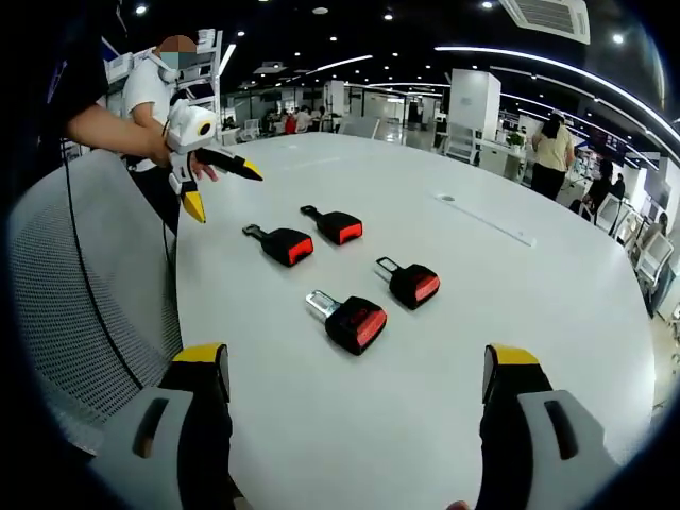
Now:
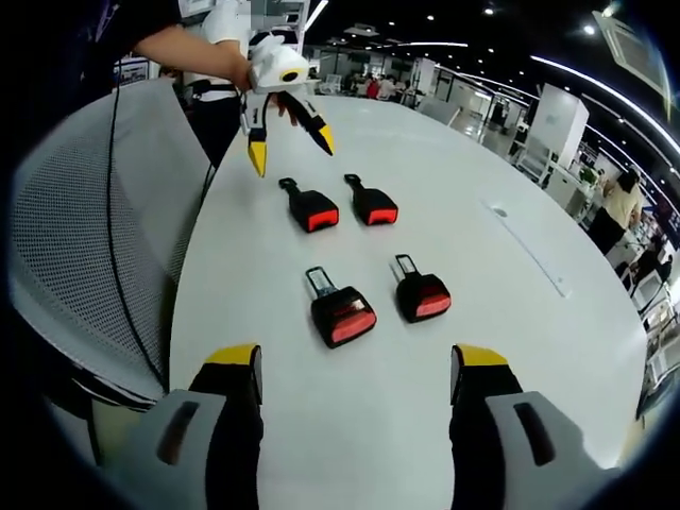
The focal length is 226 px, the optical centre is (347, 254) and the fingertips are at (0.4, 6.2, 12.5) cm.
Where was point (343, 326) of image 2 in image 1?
[363, 330]
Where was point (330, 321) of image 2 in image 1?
[350, 329]
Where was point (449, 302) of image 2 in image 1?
[438, 280]
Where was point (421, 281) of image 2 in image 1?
[407, 273]
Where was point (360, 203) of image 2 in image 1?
[326, 227]
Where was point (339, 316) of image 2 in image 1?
[354, 322]
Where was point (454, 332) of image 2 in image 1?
[452, 305]
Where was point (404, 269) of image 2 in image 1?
[388, 269]
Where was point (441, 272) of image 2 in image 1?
[419, 262]
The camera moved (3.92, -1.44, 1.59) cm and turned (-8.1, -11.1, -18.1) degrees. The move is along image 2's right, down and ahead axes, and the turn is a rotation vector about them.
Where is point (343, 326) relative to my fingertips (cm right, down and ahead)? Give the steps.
Same point in image 1: (363, 330)
Lens distortion: small
Corrected for the turn = (363, 330) rotated by (8.1, 11.1, 18.1) degrees = (387, 306)
Parallax in x = 387 - 343 = 44 px
Pixels from centre = 387 - 347 = 40 px
Depth = (focal length * move right - pixels from centre * move ahead) / parallax = (226 * 3.92 - 40 * 1.59) / 44 = (885.92 - 63.6) / 44 = 822.32 / 44 = 18.7 cm
Right of the camera ≈ -0.4 cm
Down from the camera ≈ 6.2 cm
Offset = (right, down, depth) - fingertips = (-0.4, 6.2, 18.7) - (0.4, 6.2, 12.5) = (-0.8, 0.0, 6.2) cm
If I closed now, would that point be between the fingertips? no
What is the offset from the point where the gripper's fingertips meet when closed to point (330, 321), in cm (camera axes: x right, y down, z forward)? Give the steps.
Same point in image 1: (350, 329)
Lens distortion: small
Corrected for the turn = (350, 329) rotated by (8.1, 11.1, 18.1) degrees = (375, 300)
Parallax in x = 375 - 330 = 45 px
Pixels from centre = 375 - 347 = 28 px
Depth = (focal length * move right - pixels from centre * move ahead) / parallax = (226 * 3.92 - 28 * 1.59) / 45 = (885.92 - 44.52) / 45 = 841.4 / 45 = 18.7 cm
Right of the camera ≈ -1.4 cm
Down from the camera ≈ 5.8 cm
Offset = (right, down, depth) - fingertips = (-1.4, 5.8, 18.7) - (0.4, 6.2, 12.5) = (-1.8, -0.4, 6.2) cm
If I closed now, would that point be between the fingertips? no
